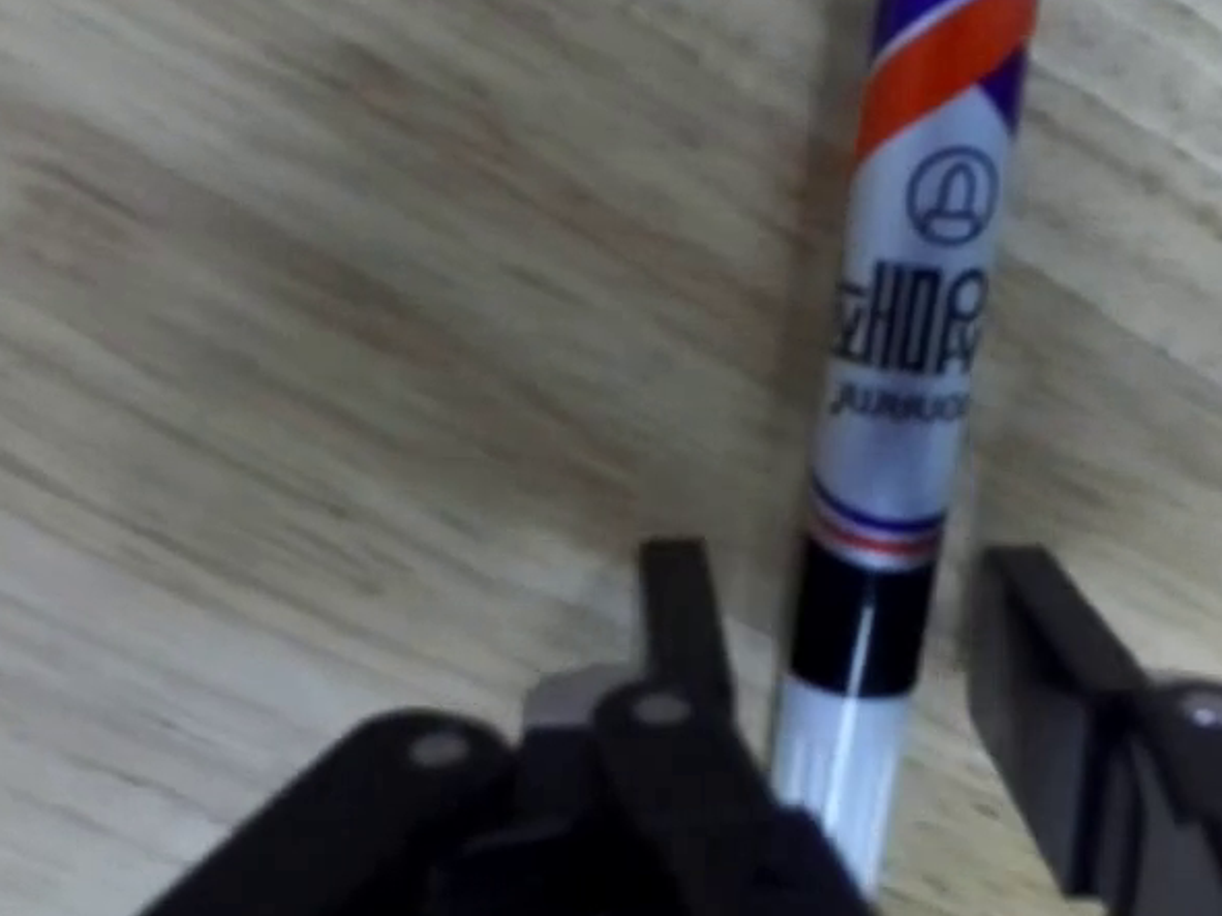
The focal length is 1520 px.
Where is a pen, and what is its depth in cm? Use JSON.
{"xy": [919, 230], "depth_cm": 14.8}
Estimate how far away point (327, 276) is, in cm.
15.9
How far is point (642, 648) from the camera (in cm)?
14.7
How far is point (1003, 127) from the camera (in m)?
0.147
